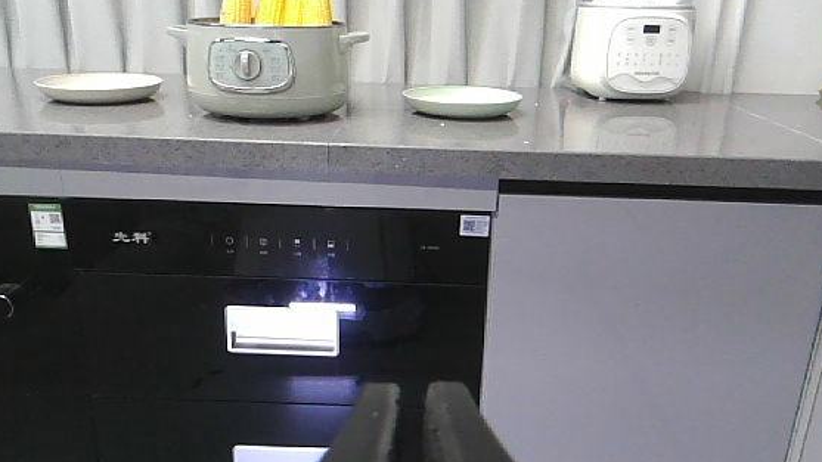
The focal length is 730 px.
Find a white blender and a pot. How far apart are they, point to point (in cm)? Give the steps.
White blender: pixel (630, 52), depth ≈ 130.8 cm
Pot: pixel (247, 70), depth ≈ 100.9 cm
Difference in the image plane ≈ 62.3 cm
Depth difference = 130.8 - 100.9 = 29.9 cm
Total distance = sqrt(difference in the image plane^2 + depth difference^2) = sqrt(62.3^2 + 29.9^2) = 69.1 cm
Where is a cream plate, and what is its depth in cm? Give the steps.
Position in the image: (456, 107)
Edge pixels: (408, 101), (520, 101)
Span in the image = 520 - 408 = 112 px
True span ≈ 17.7 cm
Distance = focal length * true span / span in the image = 730 * 17.7 / 112 = 115.4 cm
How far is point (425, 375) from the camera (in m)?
1.089
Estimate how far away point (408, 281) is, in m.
1.035
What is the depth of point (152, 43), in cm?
154.5
